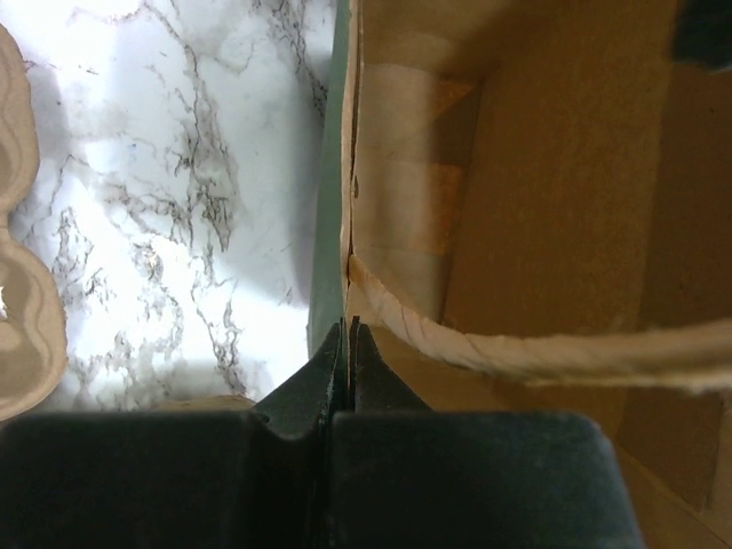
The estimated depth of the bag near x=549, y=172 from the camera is 23.1 cm.
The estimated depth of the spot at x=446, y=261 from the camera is 35.8 cm.
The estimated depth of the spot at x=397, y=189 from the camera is 34.9 cm.
